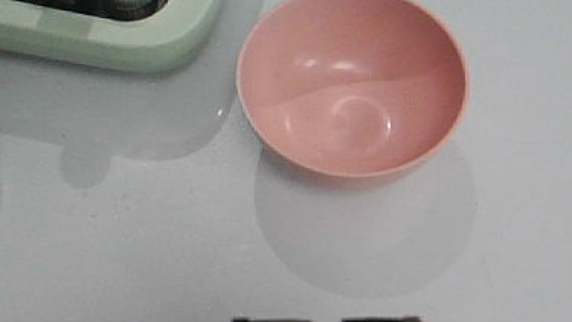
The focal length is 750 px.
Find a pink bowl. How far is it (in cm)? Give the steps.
Position in the image: (353, 80)
Edge pixels: (237, 82), (467, 82)
Apparent span = 467 - 237 = 230 px
Physical span ≈ 13.4 cm
Distance from the camera = focal length × physical span / apparent span = 750 × 13.4 / 230 = 43.7 cm
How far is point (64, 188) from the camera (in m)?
0.456
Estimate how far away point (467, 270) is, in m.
0.438
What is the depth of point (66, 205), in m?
0.450
